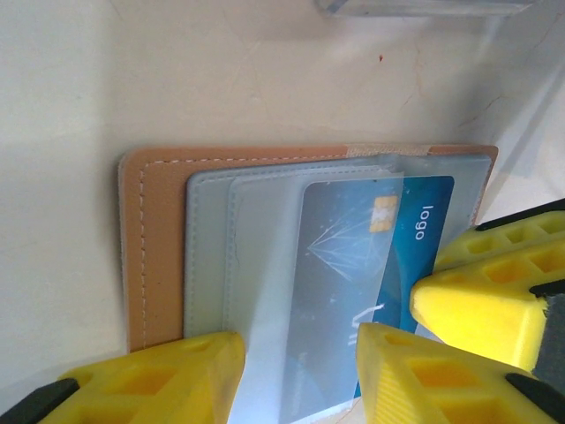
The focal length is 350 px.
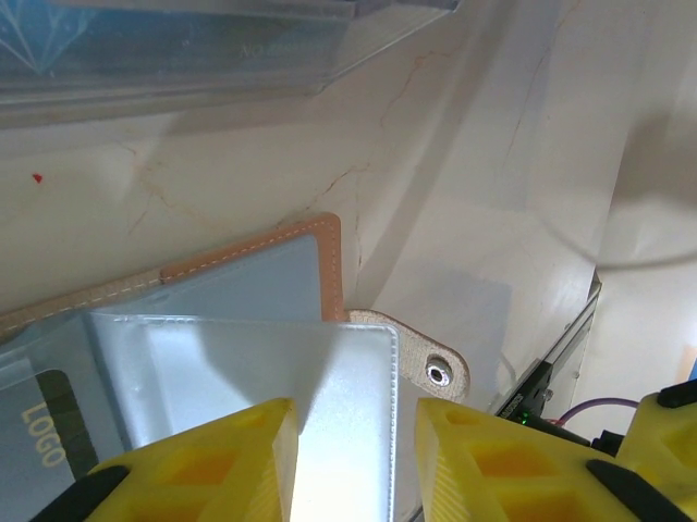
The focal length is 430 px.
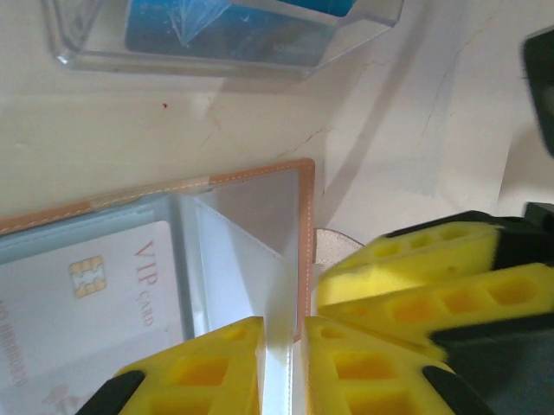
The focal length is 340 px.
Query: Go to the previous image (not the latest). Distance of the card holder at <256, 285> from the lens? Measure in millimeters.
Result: about 121 mm
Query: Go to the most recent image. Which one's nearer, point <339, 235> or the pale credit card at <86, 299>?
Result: the pale credit card at <86, 299>
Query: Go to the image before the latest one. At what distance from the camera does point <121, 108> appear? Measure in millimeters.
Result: about 85 mm
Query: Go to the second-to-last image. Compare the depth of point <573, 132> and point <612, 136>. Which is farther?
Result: point <612, 136>
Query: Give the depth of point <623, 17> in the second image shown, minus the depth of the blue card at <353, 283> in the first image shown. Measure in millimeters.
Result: 220 mm
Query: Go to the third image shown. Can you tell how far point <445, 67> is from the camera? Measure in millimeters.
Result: about 269 mm
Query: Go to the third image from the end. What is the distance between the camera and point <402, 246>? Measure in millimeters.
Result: about 111 mm
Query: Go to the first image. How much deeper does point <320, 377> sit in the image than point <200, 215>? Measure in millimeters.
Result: about 44 mm
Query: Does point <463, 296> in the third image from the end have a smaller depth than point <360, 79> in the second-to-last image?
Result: yep
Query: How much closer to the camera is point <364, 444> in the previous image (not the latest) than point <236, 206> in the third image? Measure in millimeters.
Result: 54 mm
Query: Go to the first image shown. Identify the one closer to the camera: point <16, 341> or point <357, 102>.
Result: point <16, 341>
